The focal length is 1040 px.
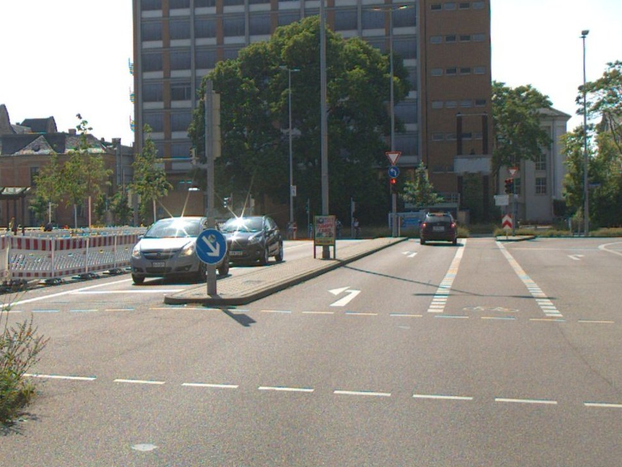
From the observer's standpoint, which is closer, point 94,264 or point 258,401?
point 258,401

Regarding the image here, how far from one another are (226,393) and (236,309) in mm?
7738

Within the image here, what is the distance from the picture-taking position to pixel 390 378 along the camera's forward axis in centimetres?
1010

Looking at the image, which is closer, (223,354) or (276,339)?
(223,354)

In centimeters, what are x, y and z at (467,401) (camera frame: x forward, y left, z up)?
(898, -132, -135)

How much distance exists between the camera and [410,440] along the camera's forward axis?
24.2 feet

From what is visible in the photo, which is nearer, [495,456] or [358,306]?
[495,456]

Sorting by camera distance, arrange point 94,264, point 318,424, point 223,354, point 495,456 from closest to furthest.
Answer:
point 495,456, point 318,424, point 223,354, point 94,264

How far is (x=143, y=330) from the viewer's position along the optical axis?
13.9 metres

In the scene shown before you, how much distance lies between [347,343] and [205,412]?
15.7ft

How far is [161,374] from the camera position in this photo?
1014cm

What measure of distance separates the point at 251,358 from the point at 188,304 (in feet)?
22.2

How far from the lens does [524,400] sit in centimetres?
906

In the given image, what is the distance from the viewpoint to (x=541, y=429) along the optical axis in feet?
25.6

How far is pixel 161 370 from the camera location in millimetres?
10213

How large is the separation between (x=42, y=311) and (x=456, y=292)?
808cm

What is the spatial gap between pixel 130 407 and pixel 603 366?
17.3 ft

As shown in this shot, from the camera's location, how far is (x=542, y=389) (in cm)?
957

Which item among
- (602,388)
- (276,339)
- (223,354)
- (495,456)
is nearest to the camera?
(495,456)

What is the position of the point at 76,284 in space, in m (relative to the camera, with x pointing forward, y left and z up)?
(24.26, 5.53, -1.16)

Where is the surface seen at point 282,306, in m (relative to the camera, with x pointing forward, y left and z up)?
(17.47, 0.48, -1.16)

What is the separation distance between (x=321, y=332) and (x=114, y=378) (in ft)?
14.7

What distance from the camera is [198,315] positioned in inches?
621
